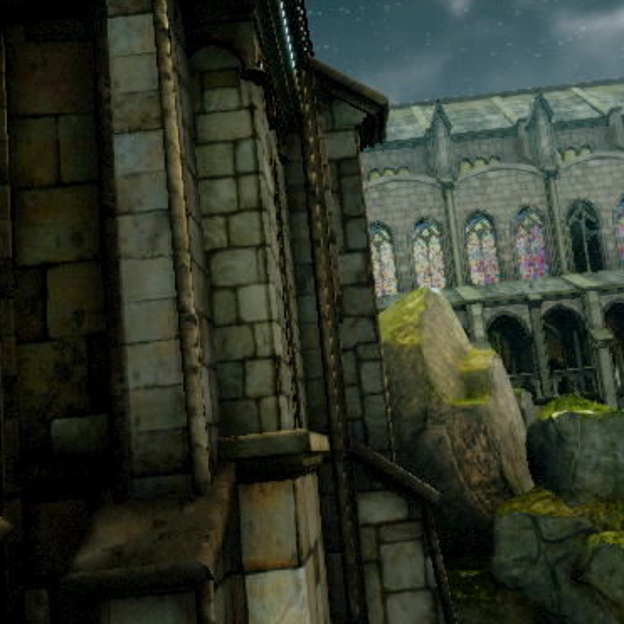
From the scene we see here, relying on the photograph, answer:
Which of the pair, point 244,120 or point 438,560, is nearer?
point 244,120

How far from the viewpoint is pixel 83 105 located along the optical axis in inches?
175

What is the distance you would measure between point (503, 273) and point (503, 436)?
24.6 metres

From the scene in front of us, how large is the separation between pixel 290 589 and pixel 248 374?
1521 millimetres

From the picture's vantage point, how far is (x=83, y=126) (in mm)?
4397

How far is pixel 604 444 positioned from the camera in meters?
6.22

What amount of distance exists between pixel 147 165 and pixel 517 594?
6.19m

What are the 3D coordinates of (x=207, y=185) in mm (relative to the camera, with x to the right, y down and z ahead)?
(-758, -908, 4299)

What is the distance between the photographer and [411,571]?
4881 mm

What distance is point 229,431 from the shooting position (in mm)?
3818

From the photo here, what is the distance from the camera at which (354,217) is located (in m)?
5.90

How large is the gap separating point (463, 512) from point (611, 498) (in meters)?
2.31

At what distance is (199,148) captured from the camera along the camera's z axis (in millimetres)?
4385

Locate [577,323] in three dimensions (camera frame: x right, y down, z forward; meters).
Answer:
(13.92, 0.64, 27.28)

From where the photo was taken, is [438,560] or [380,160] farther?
[380,160]

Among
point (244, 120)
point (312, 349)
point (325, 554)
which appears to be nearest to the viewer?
point (244, 120)

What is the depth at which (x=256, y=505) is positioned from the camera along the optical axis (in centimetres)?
358

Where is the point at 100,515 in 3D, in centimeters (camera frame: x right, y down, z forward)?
(-130, 126, 328)

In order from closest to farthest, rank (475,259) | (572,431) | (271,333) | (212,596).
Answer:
(212,596), (271,333), (572,431), (475,259)

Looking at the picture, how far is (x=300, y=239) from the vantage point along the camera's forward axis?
5722 mm

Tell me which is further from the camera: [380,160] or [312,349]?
[380,160]

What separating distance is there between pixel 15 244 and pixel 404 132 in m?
37.9

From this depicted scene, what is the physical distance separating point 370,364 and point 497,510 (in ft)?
10.7
